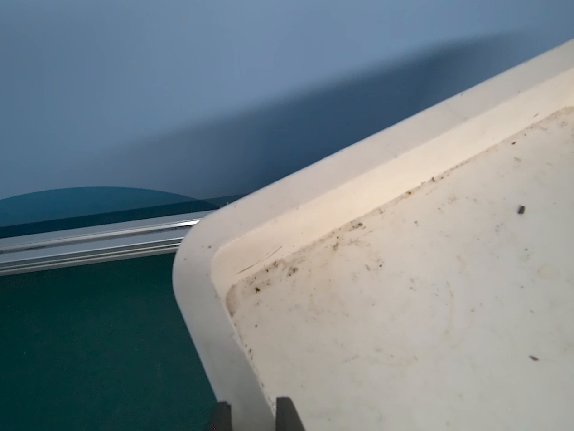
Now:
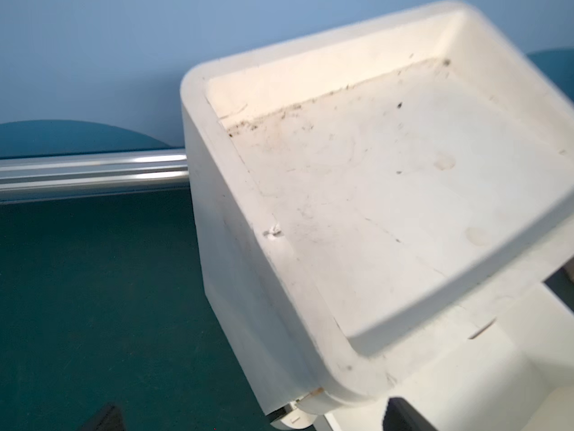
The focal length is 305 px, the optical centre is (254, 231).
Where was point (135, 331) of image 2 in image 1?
[162, 423]
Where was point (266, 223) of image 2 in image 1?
out of view
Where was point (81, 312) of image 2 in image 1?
[105, 397]
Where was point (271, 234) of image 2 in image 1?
out of view
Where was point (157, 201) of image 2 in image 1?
hidden
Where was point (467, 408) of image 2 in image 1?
out of view
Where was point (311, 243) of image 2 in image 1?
out of view
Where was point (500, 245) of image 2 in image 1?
out of view
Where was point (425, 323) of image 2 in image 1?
out of view
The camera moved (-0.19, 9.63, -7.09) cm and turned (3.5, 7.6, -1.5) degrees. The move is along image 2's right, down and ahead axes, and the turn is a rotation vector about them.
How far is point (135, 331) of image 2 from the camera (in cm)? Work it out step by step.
In image 1: (162, 423)
Lens distortion: small, but non-square pixels can throw off triangulation
Estimated depth: about 37.3 cm
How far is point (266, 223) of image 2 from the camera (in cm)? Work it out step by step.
In image 1: out of view, so can't triangulate
Estimated depth: about 15.2 cm
